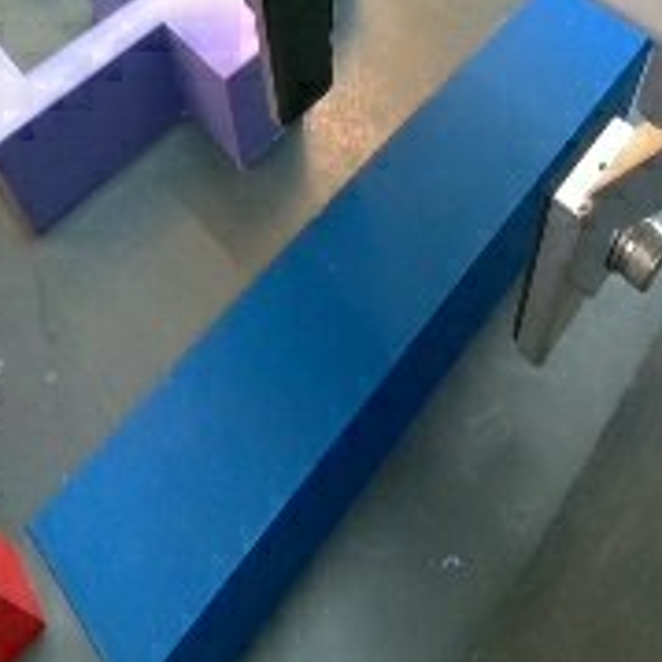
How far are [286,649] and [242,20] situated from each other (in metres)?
0.146

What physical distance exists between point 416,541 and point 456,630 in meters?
0.019

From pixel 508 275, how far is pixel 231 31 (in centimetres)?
10.8

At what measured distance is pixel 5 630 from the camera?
139 mm

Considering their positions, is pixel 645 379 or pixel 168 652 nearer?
pixel 168 652

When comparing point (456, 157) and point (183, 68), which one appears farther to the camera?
point (183, 68)

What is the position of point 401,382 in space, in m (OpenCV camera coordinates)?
(0.017, 0.009, 0.139)

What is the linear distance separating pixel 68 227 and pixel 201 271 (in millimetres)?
50

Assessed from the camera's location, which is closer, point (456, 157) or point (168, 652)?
point (168, 652)

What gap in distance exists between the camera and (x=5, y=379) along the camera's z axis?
179mm

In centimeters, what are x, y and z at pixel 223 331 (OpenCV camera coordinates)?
(-2.4, 0.0, 13.6)

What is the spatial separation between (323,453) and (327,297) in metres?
0.030

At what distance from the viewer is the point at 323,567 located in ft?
0.488

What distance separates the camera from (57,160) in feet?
0.632

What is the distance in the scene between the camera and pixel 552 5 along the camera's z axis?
0.577 ft

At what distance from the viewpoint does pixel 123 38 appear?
0.193m

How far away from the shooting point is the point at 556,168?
0.509 ft

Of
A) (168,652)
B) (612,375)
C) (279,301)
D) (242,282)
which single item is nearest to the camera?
(168,652)

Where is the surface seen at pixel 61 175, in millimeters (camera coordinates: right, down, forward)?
(-88, -39, 196)

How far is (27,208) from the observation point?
193 mm

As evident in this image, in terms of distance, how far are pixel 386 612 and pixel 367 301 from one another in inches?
2.29

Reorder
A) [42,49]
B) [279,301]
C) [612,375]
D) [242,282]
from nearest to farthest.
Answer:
[279,301], [612,375], [242,282], [42,49]

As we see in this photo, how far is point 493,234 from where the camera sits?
14.2 cm
